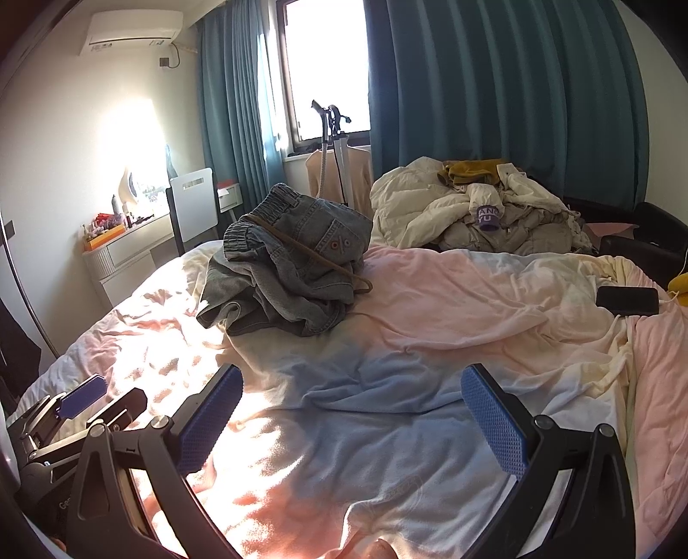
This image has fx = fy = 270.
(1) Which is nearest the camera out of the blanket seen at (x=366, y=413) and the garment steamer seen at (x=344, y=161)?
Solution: It looks like the blanket is nearer.
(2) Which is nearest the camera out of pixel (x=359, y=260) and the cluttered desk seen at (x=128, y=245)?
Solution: It looks like pixel (x=359, y=260) is nearer.
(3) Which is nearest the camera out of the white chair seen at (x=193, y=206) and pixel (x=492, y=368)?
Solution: It looks like pixel (x=492, y=368) is nearer.
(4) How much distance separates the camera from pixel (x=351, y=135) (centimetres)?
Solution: Looks like 144.4 centimetres.
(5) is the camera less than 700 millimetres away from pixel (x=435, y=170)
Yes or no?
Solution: no
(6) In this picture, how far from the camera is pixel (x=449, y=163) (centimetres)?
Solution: I'd estimate 115.4 centimetres.
